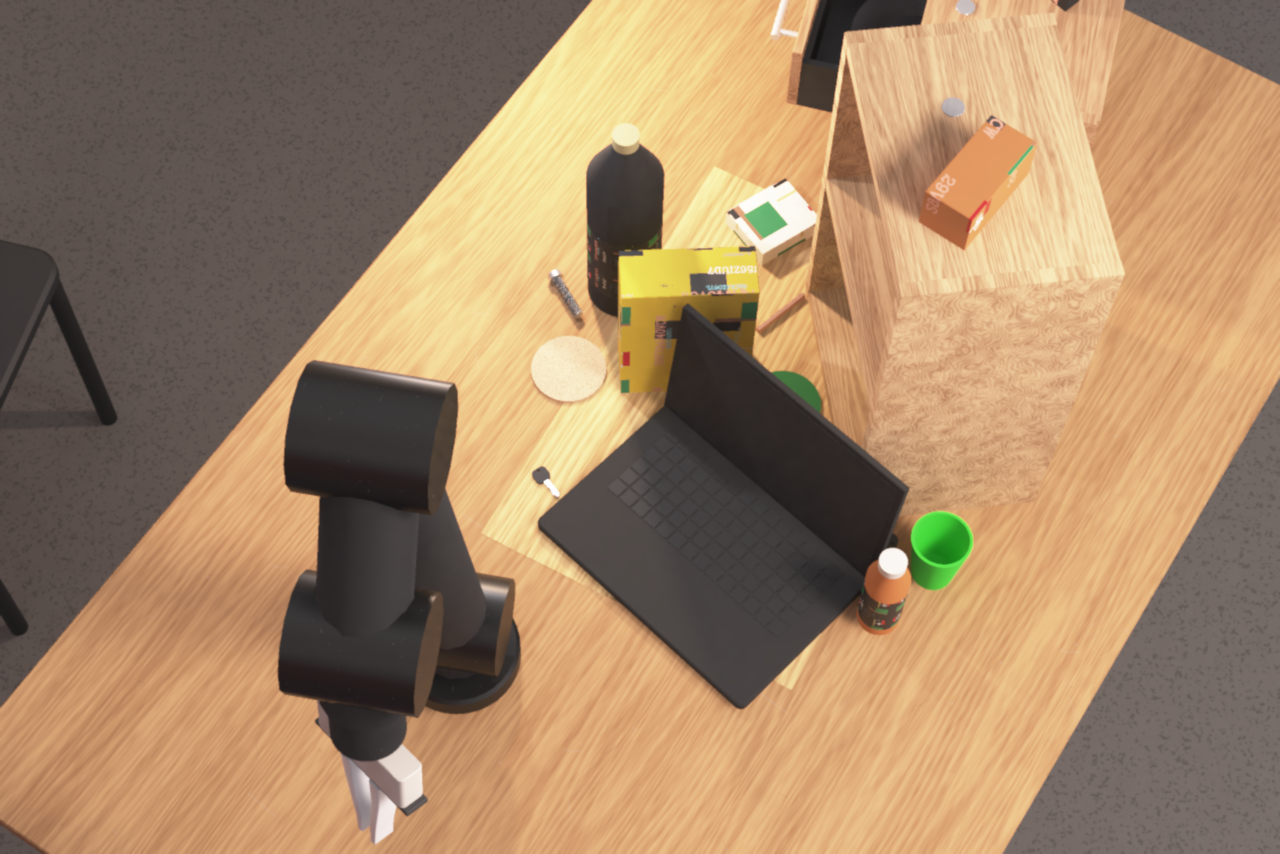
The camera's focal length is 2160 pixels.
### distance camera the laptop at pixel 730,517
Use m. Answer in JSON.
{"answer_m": 2.45}

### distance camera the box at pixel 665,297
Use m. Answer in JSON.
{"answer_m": 2.36}

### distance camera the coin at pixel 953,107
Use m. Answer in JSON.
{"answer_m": 2.14}

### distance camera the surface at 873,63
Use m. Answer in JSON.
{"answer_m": 2.17}

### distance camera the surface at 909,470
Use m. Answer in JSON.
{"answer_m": 2.37}

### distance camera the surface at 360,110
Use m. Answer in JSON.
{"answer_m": 3.81}

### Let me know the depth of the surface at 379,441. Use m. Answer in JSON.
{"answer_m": 1.64}

